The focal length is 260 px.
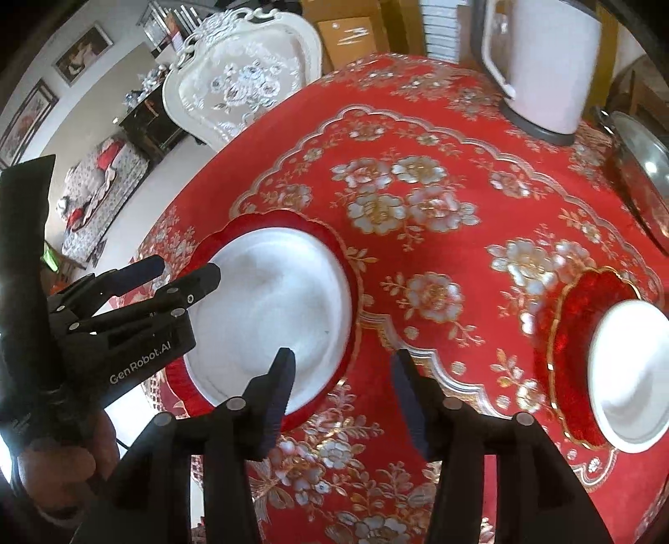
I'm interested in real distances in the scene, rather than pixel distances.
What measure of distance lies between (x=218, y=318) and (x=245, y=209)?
0.538 ft

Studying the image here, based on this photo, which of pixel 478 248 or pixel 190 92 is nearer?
pixel 478 248

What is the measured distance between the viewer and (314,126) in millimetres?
348

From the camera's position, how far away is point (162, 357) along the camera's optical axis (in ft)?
0.292

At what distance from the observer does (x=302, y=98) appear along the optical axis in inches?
15.99

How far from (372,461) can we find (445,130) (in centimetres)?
38.7

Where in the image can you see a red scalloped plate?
(355, 285)

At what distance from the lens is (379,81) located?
1.221ft

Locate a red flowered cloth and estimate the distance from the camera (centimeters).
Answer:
[438, 175], 25.4 centimeters

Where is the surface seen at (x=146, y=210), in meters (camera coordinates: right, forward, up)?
(-1.934, 1.925, 0.770)

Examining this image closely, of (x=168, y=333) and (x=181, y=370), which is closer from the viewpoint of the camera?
(x=168, y=333)

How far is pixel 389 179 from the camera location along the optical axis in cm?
26.6

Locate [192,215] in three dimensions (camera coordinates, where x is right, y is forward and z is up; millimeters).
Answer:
(-232, 343, 114)

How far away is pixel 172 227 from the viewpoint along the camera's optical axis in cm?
35.1

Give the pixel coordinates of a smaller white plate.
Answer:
(631, 372)

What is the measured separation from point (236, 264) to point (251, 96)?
696mm

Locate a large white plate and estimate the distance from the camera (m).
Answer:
[284,309], 0.220 m

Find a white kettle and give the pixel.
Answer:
(543, 63)

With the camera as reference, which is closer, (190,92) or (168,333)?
(168,333)

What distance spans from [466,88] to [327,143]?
28.7 centimetres

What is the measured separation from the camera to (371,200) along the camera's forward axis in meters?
0.262

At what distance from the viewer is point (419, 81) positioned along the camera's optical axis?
1.142 ft
